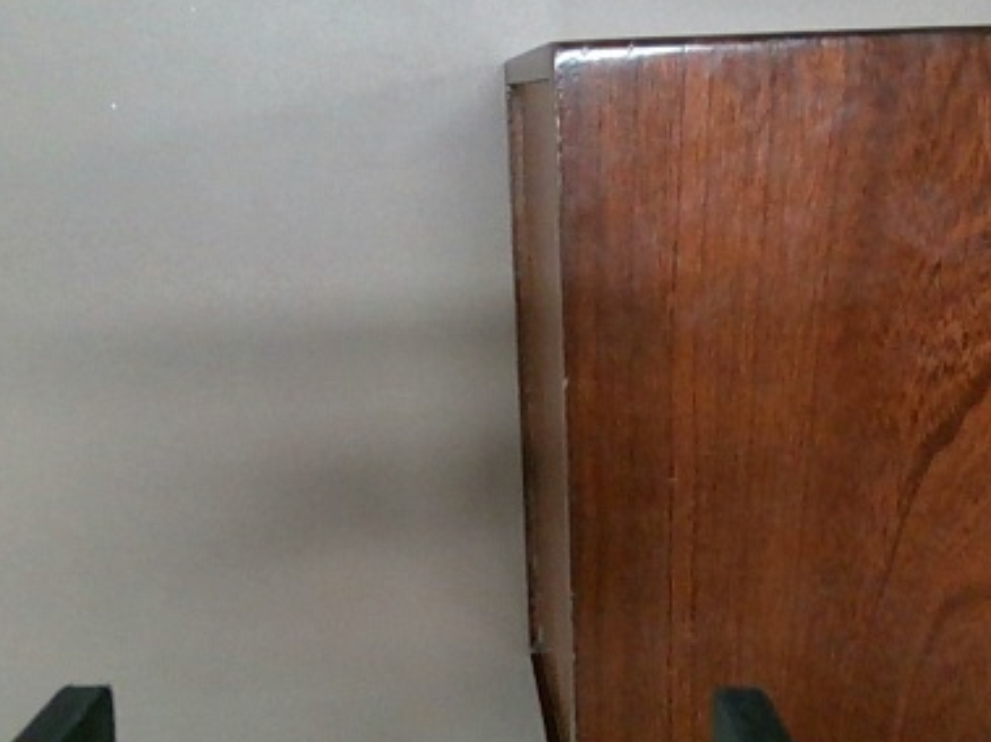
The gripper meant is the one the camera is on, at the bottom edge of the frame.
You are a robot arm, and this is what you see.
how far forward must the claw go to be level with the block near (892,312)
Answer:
190mm
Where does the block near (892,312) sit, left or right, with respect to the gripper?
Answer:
right
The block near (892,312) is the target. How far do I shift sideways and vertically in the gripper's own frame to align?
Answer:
153mm right; 52mm up
